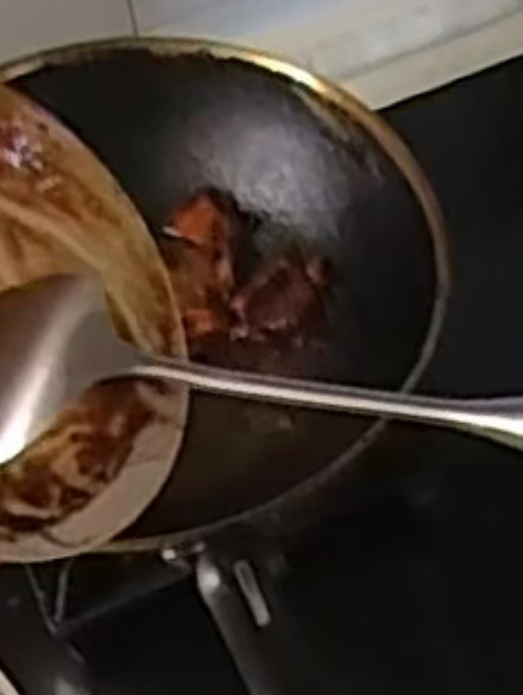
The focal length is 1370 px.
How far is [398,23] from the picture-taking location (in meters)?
0.980

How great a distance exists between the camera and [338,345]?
75.6cm

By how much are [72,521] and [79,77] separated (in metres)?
0.332

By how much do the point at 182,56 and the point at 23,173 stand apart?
216 mm

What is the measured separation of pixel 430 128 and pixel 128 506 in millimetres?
512

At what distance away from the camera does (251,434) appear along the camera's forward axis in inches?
27.13

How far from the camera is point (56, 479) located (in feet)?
1.893

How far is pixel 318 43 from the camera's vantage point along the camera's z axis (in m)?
0.982

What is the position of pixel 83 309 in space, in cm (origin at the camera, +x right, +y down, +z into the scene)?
(-6.4, -1.3, 50.5)

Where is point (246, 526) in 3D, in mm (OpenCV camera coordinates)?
(-7, 82, 620)

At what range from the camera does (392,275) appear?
0.772m

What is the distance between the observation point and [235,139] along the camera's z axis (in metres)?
0.809

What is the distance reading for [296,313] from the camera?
777 millimetres

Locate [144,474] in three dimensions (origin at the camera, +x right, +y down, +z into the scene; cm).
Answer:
(-5.0, 5.5, 58.4)

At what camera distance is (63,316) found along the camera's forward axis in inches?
19.95
